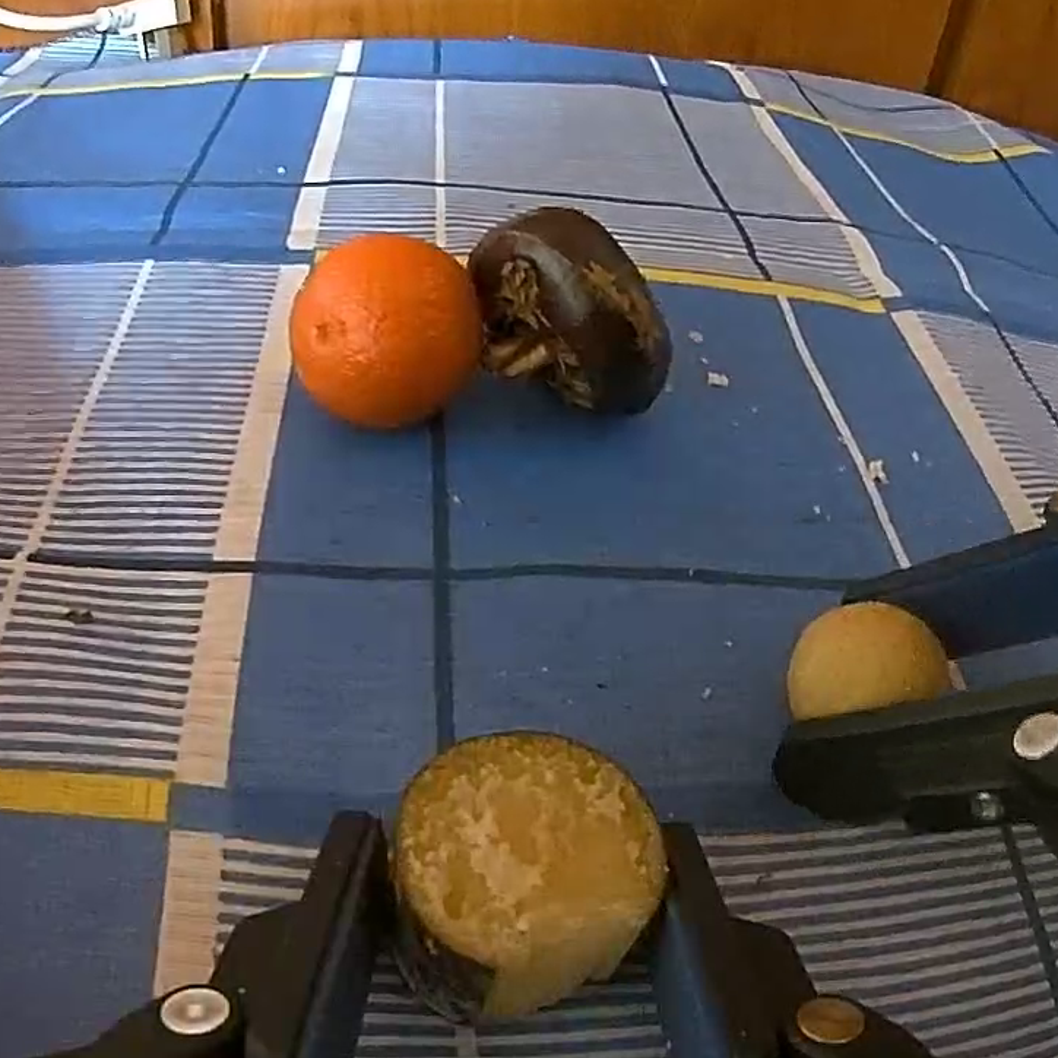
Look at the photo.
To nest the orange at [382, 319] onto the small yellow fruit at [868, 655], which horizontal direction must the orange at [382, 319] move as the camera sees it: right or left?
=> right
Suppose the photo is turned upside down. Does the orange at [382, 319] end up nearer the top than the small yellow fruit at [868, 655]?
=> no
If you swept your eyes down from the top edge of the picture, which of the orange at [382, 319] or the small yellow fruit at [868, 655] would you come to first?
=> the orange
